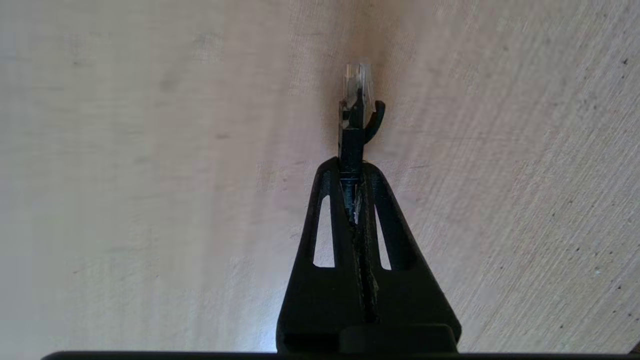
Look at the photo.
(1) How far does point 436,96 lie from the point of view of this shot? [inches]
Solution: 5 inches.
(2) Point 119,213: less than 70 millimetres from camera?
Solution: Nope.
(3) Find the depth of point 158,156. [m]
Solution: 0.15 metres.
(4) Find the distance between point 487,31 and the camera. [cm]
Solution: 12 centimetres.
